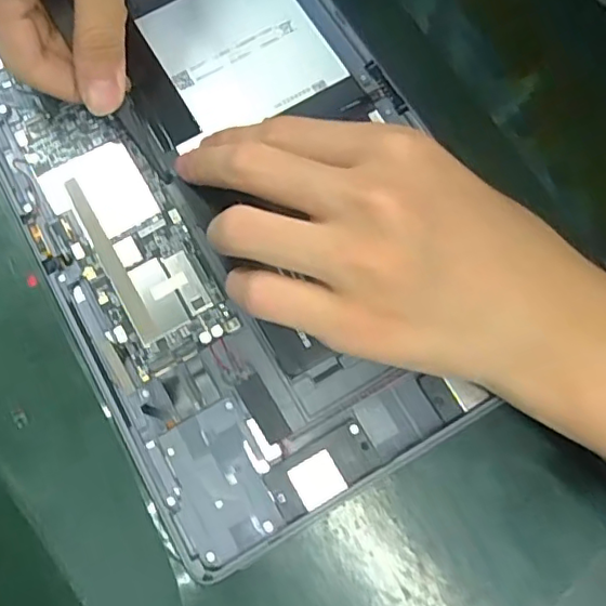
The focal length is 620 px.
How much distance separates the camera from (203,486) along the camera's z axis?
0.23 metres

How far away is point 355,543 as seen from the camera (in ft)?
0.85

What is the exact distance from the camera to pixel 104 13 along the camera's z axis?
208 millimetres

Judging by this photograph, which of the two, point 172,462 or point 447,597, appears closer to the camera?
point 172,462

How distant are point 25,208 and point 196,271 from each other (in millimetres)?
75

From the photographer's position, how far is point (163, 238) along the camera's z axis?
0.24 m

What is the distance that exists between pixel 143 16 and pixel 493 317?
0.632 feet

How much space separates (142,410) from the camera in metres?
0.23

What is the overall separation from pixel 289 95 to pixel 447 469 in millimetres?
163

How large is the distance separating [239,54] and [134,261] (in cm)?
10.3

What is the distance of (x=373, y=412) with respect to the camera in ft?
0.80

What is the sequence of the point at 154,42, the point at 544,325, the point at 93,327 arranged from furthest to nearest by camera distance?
the point at 154,42, the point at 93,327, the point at 544,325

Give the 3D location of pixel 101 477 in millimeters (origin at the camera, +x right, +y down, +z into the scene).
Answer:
(-84, 70, 256)

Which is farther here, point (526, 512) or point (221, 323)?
point (526, 512)

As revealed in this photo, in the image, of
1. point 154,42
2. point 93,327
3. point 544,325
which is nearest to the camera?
point 544,325

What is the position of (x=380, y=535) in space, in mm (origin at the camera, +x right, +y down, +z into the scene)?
(27, 86, 260)

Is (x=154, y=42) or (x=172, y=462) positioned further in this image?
(x=154, y=42)

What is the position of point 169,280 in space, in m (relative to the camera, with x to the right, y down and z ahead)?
(-0.053, -0.009, 0.240)

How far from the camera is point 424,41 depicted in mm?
416

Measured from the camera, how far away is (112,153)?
24.6 centimetres

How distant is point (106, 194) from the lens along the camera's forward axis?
0.24m

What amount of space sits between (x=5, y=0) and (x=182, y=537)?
0.663 ft

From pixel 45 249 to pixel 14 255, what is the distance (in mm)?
35
